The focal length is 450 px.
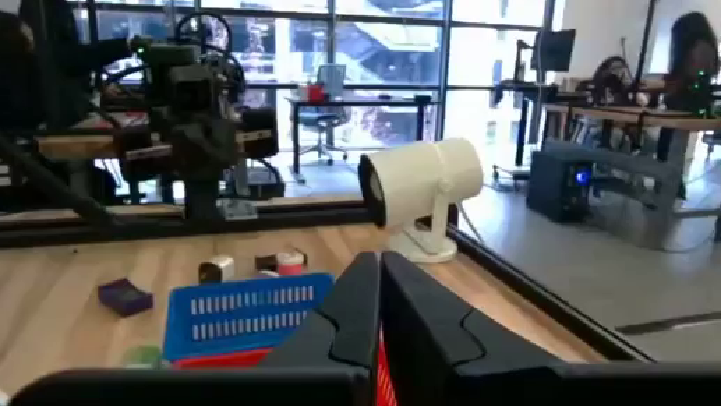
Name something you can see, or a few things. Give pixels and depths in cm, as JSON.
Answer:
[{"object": "table", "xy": [81, 145], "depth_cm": 150.8}]

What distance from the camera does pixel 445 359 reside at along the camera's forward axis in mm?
62

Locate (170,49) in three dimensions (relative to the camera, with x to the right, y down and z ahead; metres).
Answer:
(-0.232, -0.188, 0.542)

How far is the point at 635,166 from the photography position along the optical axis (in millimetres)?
3119

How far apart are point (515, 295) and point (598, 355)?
122 mm

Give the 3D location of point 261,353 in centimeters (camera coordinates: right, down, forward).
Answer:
(-7.3, 11.0, 33.0)

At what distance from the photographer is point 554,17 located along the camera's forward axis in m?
4.48

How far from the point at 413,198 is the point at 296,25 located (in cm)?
404.8

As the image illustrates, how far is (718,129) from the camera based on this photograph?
280.7 centimetres

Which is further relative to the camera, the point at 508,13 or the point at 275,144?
the point at 508,13

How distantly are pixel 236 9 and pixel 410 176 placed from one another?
13.285 feet

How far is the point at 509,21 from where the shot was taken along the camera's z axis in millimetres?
4634

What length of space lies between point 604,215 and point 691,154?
75.7cm

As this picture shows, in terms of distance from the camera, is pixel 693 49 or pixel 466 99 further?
pixel 466 99

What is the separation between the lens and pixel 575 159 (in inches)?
132.11

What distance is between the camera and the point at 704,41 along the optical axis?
10.267ft

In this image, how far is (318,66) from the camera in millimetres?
4324

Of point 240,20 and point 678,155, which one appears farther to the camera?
point 240,20
